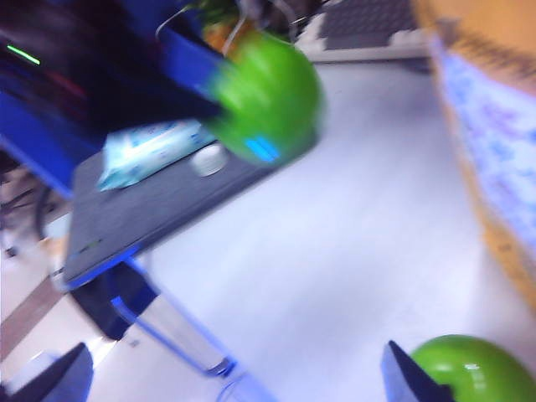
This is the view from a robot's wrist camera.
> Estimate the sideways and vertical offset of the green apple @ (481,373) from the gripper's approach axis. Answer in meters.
right by 0.114 meters / down by 0.096 meters
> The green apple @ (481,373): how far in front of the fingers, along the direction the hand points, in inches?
~2.4 inches
